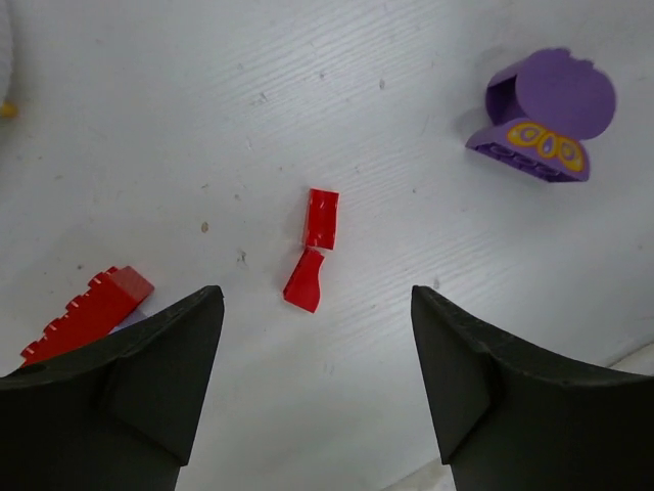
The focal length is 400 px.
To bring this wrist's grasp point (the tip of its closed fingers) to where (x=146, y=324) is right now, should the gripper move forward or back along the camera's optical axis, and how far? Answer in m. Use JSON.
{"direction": "back", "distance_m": 0.047}

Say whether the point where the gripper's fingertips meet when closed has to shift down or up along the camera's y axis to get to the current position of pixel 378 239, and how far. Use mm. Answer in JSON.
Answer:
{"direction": "up", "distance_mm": 23}

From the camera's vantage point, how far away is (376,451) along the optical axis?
10.34 inches

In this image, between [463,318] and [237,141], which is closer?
[463,318]

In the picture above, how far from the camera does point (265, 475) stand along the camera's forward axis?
25.2 centimetres

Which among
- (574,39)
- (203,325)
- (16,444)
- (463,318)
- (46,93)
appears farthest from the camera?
(574,39)

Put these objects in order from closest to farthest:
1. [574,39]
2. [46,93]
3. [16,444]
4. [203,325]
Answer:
[16,444] → [203,325] → [46,93] → [574,39]

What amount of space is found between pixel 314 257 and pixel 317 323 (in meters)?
0.045

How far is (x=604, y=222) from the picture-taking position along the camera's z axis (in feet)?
0.869

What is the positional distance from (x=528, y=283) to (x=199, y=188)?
21.5 centimetres

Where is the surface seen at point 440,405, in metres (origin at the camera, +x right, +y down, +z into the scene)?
(0.031, 0.043, 0.111)

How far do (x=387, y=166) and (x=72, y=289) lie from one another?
0.625 ft

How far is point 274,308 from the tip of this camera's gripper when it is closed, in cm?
9.4

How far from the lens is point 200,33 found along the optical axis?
0.209 meters

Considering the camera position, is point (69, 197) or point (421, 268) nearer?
point (69, 197)

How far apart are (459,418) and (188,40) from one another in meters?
0.217

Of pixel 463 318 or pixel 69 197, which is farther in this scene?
pixel 69 197

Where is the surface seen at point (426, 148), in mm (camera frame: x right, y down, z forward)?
(58, -61, 238)

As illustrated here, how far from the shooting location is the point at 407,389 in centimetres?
25.9

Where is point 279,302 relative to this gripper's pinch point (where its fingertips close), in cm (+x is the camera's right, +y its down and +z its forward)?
(-2.4, 1.4, 8.8)

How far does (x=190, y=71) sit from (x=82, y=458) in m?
0.196

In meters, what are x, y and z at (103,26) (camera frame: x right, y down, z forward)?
(-0.115, -0.115, 0.202)

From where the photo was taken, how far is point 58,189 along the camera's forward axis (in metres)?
0.209

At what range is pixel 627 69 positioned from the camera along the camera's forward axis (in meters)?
0.251

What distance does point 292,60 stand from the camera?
0.219 m

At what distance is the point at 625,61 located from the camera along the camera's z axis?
25.0 cm

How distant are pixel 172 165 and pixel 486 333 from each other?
0.185m
